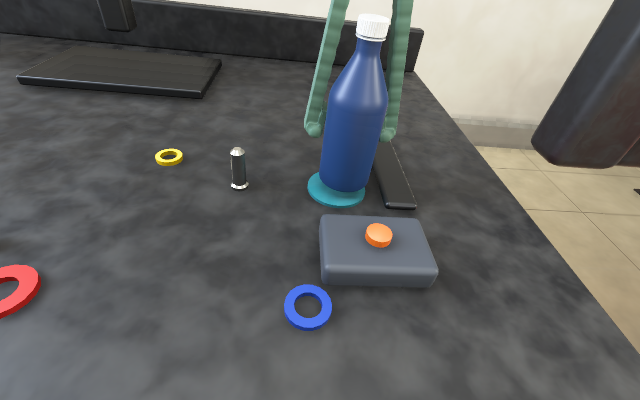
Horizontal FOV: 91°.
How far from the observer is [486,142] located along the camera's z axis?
252.0 centimetres

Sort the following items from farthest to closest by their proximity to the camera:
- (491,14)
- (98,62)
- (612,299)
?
(491,14)
(612,299)
(98,62)

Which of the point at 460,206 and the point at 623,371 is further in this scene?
the point at 460,206

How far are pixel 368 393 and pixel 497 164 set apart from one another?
97.39 inches

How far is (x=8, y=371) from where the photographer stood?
0.260 m

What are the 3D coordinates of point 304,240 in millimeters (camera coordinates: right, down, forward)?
(-20, 52, 404)

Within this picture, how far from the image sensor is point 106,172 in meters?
0.465

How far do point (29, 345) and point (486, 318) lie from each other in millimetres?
443

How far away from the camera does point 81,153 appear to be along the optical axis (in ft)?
1.620

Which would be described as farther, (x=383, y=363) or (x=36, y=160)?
(x=36, y=160)

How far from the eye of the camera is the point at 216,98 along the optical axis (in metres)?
0.696

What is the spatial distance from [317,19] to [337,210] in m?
0.668

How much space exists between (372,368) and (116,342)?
235 millimetres

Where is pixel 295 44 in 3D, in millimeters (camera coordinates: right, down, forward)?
(-71, -451, 911)

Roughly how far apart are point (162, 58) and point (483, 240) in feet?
2.677

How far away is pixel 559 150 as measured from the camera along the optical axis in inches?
27.04

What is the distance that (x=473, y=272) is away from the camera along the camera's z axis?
1.287ft

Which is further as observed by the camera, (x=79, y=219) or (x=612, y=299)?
(x=612, y=299)

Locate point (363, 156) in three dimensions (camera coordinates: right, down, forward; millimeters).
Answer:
(58, -58, 417)

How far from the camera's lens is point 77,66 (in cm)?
68.8

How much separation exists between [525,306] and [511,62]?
7.915 ft

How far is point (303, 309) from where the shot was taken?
1.082 feet

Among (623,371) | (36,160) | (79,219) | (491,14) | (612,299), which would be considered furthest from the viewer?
(491,14)
